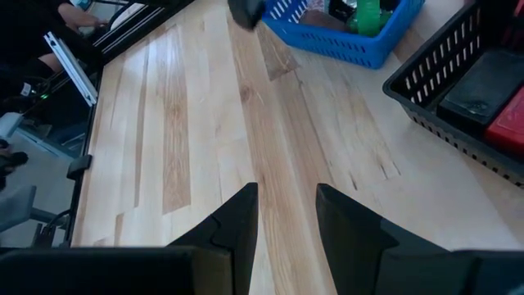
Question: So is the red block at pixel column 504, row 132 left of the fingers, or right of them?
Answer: right

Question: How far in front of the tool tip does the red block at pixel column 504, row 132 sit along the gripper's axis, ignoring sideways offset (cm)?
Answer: roughly 7.6 cm

